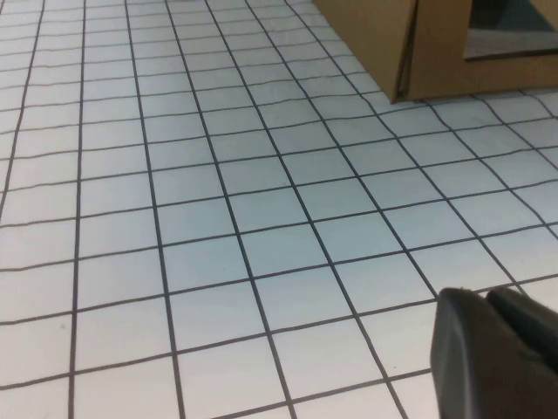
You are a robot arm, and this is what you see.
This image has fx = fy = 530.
Depth of the point at (71,24) from the viewer?
Options: 58.0 cm | 26.8 cm
=> 58.0 cm
Depth of the point at (509,235) from the viewer?
Options: 33.2 cm | 53.5 cm
=> 33.2 cm
Depth of the point at (548,368) from the viewer?
Options: 4.1 cm | 8.4 cm
=> 8.4 cm
Depth of the point at (268,359) from the viewer?
Options: 25.7 cm | 53.7 cm
=> 25.7 cm
Depth of the point at (254,26) from the viewer?
Options: 114.2 cm | 30.4 cm | 58.9 cm
=> 58.9 cm
Depth of the point at (426,21) from the viewer?
Options: 19.0 cm | 190.1 cm | 88.2 cm | 40.9 cm
=> 40.9 cm
the point at (53,249) further than 22 cm from cam
Options: No | Yes
=> Yes
The point at (71,24) to the point at (254,26), how far?
Options: 204.6 cm | 43.2 cm | 19.9 cm | 94.1 cm
=> 19.9 cm
